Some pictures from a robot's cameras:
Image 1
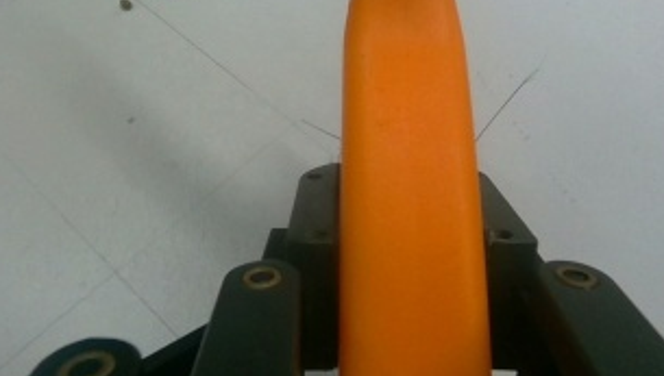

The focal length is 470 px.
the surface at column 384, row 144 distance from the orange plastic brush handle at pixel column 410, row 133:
0.5 cm.
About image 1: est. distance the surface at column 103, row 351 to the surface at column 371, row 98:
5.6 cm.
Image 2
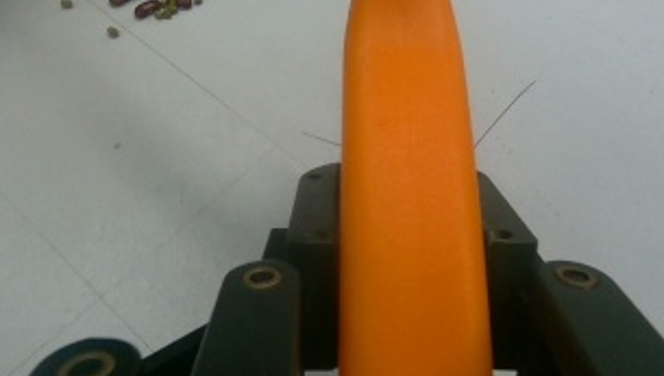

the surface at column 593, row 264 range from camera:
19.5 cm.
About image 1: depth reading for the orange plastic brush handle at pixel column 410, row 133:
8.1 cm.
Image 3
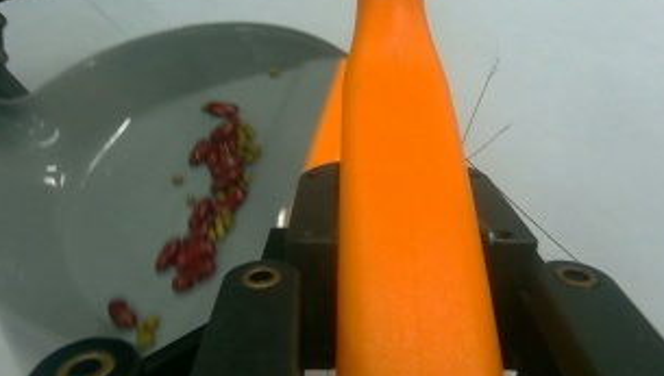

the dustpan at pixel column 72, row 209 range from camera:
23.6 cm.
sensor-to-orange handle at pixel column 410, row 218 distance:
7.8 cm.
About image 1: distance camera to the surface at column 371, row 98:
8.4 cm.
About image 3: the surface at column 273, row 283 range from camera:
7.1 cm.
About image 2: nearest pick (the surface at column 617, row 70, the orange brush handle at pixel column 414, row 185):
The orange brush handle at pixel column 414, row 185.
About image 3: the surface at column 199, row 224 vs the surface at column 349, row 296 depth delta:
15.0 cm.
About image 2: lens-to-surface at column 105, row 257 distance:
18.3 cm.
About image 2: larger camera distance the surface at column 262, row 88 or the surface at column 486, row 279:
The surface at column 262, row 88.
